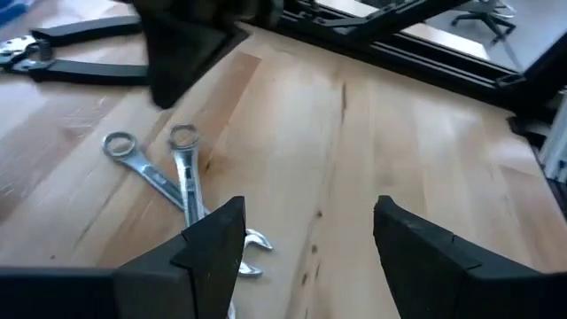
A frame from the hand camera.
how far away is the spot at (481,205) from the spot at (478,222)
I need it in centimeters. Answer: 2.2
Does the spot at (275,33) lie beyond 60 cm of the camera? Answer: Nope
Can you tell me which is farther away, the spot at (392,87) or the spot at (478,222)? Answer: spot at (392,87)
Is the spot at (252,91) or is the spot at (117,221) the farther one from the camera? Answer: spot at (252,91)
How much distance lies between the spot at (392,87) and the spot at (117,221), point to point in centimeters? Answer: 30.8
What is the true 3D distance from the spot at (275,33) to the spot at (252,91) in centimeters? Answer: 12.2
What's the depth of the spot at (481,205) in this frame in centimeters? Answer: 25.0
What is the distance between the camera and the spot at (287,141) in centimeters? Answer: 24.6
